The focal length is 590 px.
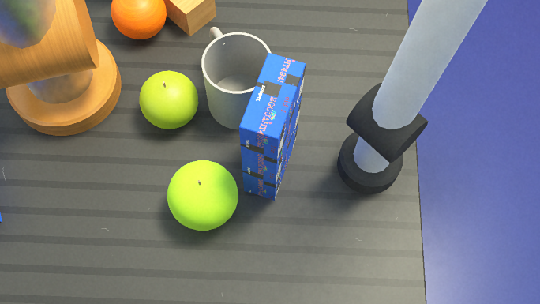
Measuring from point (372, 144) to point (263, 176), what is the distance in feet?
0.421

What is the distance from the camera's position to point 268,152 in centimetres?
59.8

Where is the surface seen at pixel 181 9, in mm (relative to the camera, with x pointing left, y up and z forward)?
(117, 187, 780)

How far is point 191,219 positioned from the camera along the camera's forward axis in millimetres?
660

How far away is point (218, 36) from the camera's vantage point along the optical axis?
0.724m

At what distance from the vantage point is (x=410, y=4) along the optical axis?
160.8 centimetres

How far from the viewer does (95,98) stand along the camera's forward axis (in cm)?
74.3

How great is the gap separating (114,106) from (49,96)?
0.084 m

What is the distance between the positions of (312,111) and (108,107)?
0.264m

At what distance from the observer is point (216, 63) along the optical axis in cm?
74.8

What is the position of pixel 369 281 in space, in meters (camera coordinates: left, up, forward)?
(-0.117, -0.153, 0.690)

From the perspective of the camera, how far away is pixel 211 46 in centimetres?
70.5

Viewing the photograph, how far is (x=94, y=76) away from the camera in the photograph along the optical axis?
75.5 cm

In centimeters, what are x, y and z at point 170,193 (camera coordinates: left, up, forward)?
(11.2, -4.7, 66.7)

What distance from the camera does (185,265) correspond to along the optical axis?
0.695 metres
